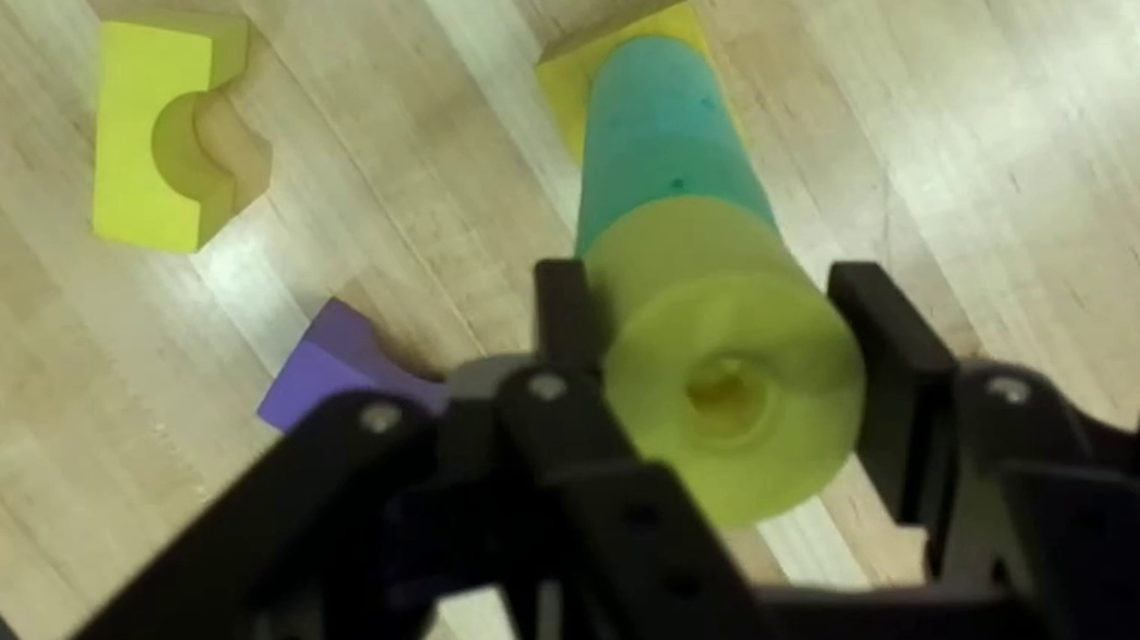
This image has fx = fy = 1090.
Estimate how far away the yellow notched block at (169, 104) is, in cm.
36.5
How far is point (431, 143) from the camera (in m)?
0.39
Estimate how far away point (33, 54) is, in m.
0.40
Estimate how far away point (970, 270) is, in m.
0.38
